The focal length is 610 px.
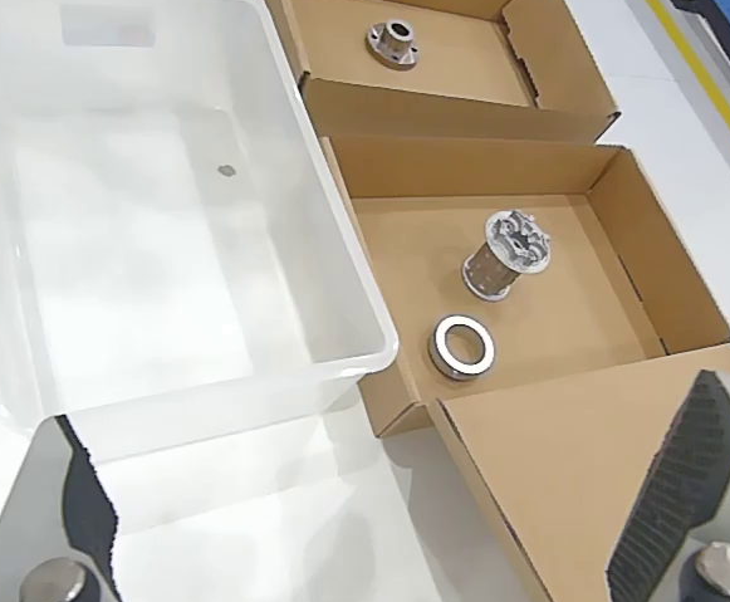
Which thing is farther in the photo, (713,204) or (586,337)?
(713,204)

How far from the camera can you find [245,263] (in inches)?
17.23

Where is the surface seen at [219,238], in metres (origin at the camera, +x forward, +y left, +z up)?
(0.439, 0.104, 0.041)

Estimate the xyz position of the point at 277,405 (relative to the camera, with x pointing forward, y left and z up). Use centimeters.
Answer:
(35.1, 5.2, -6.3)

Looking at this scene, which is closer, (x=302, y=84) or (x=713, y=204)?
(x=302, y=84)

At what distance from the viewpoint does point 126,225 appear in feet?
1.38

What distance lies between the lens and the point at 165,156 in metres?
0.46

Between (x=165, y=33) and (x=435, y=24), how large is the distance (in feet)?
1.12

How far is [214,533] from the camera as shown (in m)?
0.34

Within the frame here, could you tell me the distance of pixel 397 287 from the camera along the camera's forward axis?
0.48 metres

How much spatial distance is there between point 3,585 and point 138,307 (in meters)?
0.33

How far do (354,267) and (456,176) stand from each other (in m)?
0.23

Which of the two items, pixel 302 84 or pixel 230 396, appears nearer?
pixel 230 396

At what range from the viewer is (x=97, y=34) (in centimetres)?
44.6

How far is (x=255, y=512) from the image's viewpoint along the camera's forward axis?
1.156 feet

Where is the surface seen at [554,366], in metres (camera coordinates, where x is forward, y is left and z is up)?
(0.499, -0.159, -0.058)

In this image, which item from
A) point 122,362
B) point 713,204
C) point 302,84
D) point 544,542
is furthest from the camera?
point 713,204

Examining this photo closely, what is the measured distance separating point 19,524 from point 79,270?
1.099 feet

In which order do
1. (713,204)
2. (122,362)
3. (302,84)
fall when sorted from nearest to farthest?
1. (122,362)
2. (302,84)
3. (713,204)

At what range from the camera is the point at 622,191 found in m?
0.59

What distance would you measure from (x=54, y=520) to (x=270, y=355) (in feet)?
1.05

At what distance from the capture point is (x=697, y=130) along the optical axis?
1910 millimetres

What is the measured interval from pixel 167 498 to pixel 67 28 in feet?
1.07
